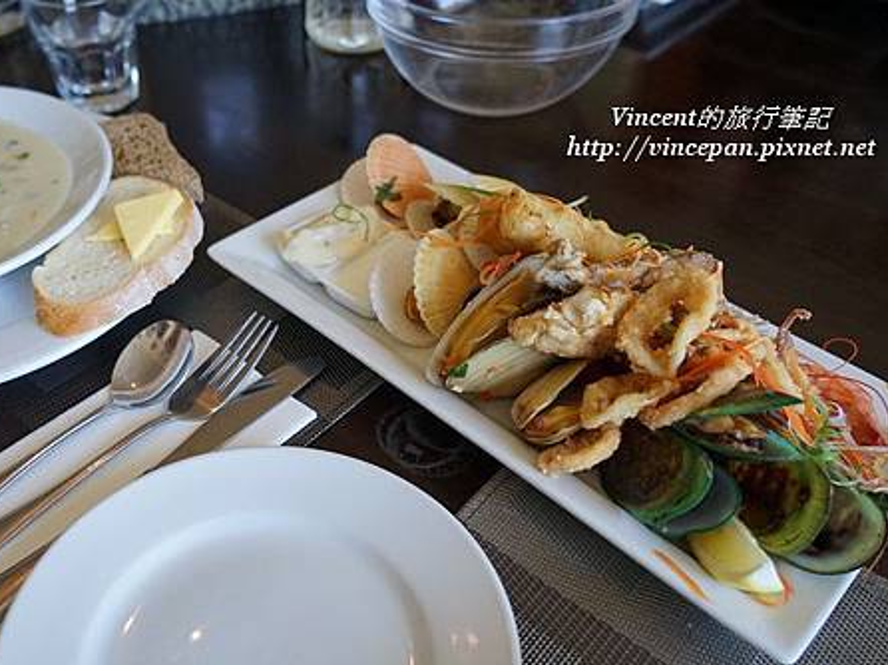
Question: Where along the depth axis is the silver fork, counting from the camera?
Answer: 53 cm

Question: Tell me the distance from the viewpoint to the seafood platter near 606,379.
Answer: 47 cm

